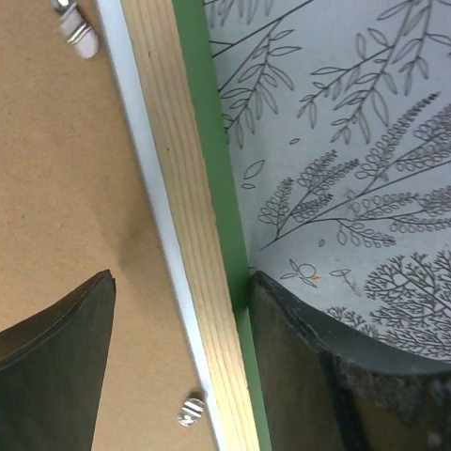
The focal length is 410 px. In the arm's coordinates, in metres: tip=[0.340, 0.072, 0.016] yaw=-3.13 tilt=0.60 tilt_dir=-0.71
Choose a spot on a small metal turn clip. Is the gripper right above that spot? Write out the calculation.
Small metal turn clip: pixel (80, 33)
Going straight down, the gripper lands at: (181, 278)
Offset right in the picture ≈ -0.035 m
Offset up in the picture ≈ 0.081 m
Picture right, in the arm's axes = (cos(yaw), sin(yaw)) = (cos(-3.13), sin(-3.13)) = (-1.000, -0.012)
Picture up, in the arm's axes = (-sin(yaw), cos(yaw)) = (0.012, -1.000)
Move = offset right · picture right + offset up · picture up = -0.035 · (-1.000, -0.012) + 0.081 · (0.012, -1.000) = (0.036, -0.081) m
Target = tip + move = (0.340, 0.072) + (0.036, -0.081) = (0.376, -0.009) m
Distance to move = √(0.036² + (-0.081)²) = 0.089 m
Lined up (within 0.02 m)? 0.089 ≥ 0.02, so no
